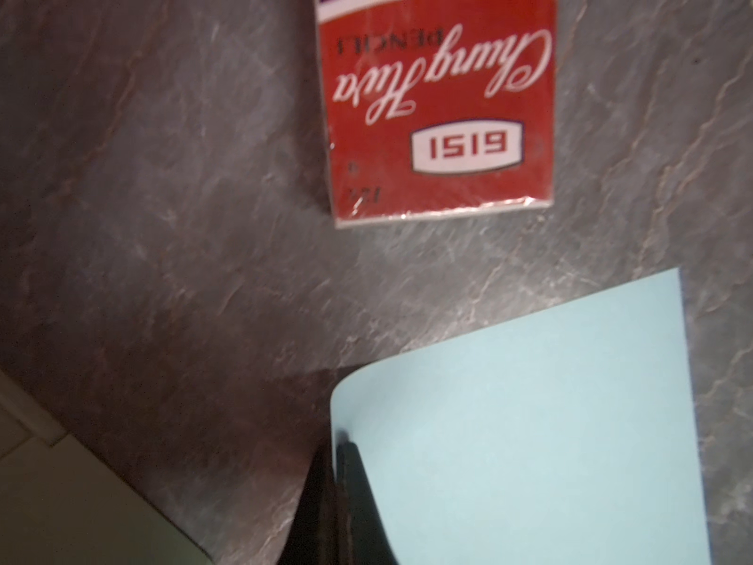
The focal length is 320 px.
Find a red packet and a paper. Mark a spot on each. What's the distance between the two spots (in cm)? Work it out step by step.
Red packet: pixel (438, 75), depth ≈ 6.3 cm
Paper: pixel (523, 432), depth ≈ 9.5 cm
Offset across the image ≈ 8.8 cm
Depth offset = 9.5 - 6.3 = 3.2 cm
Total distance = √(offset across the image² + depth offset²) = √(8.8² + 3.2²) = 9.4 cm
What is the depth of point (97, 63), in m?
0.08
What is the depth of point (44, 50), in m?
0.08
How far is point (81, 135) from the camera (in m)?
0.08
